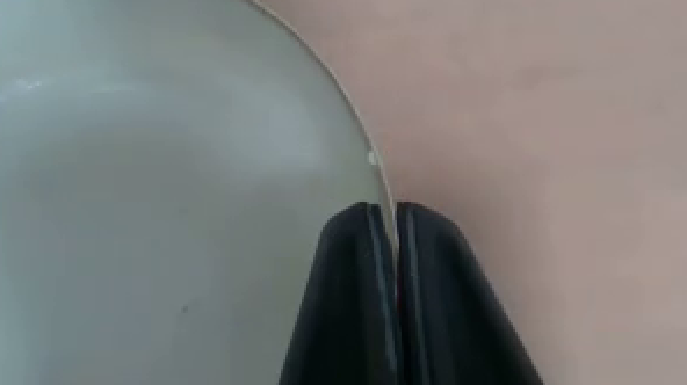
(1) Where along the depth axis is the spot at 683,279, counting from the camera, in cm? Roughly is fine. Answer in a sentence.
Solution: The spot at 683,279 sits 16 cm from the camera.
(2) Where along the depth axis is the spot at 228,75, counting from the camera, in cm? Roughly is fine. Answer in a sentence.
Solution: The spot at 228,75 sits 16 cm from the camera.
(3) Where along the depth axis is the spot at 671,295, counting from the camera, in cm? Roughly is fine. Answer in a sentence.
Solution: The spot at 671,295 sits 16 cm from the camera.
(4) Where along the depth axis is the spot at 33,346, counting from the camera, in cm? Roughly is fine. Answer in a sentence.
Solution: The spot at 33,346 sits 16 cm from the camera.
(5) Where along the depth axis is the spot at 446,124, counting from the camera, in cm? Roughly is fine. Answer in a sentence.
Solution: The spot at 446,124 sits 18 cm from the camera.
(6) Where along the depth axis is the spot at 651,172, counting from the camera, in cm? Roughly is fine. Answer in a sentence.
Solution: The spot at 651,172 sits 17 cm from the camera.
